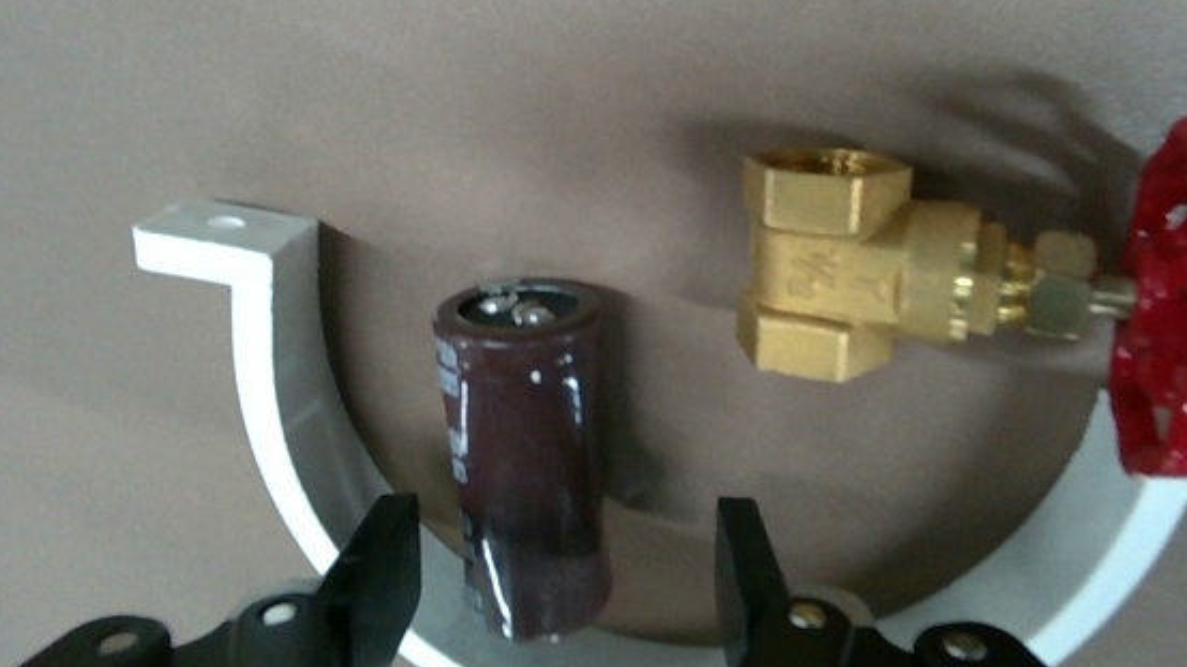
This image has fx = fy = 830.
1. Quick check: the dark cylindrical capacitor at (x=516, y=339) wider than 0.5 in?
yep
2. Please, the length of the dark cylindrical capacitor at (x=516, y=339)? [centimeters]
7 cm
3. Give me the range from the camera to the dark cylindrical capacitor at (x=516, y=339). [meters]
0.14 m
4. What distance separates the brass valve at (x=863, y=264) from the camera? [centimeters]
13 cm
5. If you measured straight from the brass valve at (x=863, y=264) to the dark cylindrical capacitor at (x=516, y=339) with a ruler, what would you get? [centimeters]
6 cm
